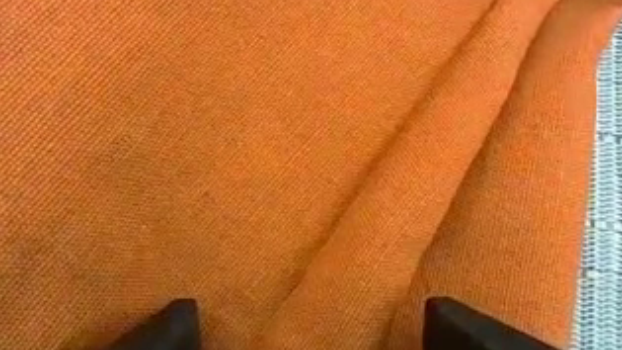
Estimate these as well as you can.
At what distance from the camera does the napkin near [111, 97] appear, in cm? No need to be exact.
11 cm
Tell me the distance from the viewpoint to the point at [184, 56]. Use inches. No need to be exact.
4 in
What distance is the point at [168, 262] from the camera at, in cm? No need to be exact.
10 cm
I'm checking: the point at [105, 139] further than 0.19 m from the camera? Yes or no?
no
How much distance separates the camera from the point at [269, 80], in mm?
117 mm
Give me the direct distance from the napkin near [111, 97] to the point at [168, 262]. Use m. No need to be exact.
0.03 m
